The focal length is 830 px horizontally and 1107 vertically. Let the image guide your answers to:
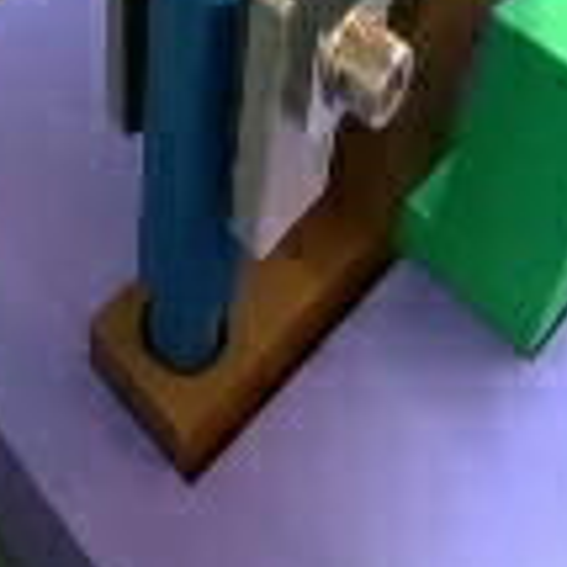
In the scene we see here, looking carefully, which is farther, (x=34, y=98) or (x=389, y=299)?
(x=34, y=98)

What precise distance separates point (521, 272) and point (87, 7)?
0.453ft

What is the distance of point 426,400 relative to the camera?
0.619ft

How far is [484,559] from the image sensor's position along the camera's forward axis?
0.560 ft

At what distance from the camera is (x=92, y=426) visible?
0.173m

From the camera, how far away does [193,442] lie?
16.7 centimetres

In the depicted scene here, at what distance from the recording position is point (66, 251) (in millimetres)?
196

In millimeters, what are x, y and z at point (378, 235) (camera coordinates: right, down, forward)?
(22, -8, 199)

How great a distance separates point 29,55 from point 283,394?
0.110 metres

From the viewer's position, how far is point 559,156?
0.172m

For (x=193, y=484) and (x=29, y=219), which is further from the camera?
(x=29, y=219)

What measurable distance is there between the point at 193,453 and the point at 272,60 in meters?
0.074

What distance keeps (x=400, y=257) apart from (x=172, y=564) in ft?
0.281

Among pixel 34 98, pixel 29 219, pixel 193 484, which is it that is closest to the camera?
pixel 193 484

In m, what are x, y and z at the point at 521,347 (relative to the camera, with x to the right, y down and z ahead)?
(0.053, 0.011, 0.197)

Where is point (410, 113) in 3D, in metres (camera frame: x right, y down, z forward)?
(0.026, -0.026, 0.177)

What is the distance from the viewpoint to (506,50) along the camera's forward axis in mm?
171

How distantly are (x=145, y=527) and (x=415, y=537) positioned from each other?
0.054 metres

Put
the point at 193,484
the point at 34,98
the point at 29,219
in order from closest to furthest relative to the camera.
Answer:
1. the point at 193,484
2. the point at 29,219
3. the point at 34,98

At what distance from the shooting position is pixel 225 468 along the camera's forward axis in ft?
0.565

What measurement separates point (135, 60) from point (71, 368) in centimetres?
6.1

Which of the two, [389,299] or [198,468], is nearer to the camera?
[198,468]

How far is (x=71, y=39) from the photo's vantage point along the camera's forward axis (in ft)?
0.779
